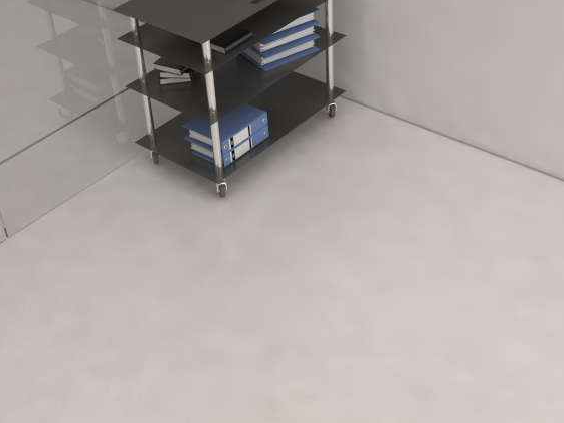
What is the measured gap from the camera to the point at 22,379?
339 cm

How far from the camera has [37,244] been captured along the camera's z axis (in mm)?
4009

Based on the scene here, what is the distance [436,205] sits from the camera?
13.5 feet

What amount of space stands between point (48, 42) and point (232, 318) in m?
1.43

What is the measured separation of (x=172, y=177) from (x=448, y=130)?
1.39 meters

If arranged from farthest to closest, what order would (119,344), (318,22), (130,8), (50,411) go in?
(318,22) > (130,8) > (119,344) > (50,411)

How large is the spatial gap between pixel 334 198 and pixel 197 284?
819mm

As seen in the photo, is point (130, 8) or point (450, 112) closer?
point (130, 8)

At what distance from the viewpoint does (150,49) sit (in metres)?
3.91

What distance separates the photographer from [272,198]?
420 centimetres

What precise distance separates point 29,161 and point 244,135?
1004 mm

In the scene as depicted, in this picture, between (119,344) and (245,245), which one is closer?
(119,344)

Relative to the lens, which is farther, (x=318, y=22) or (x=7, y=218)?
(x=318, y=22)

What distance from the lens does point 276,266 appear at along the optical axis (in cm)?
384

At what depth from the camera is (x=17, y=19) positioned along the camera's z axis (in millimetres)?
3617

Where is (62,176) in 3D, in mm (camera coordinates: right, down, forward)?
(-1041, -167, 4170)

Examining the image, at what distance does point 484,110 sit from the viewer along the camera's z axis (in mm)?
4308

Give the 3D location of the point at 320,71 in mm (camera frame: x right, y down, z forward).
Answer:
(206, -763, 4881)

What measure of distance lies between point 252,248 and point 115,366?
2.77 ft

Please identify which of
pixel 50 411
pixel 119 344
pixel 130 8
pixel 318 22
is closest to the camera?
pixel 50 411

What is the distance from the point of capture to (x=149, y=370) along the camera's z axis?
341 cm

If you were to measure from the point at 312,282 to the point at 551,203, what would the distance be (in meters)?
1.18

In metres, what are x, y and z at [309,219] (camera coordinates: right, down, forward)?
(0.12, 0.04, 4.07)
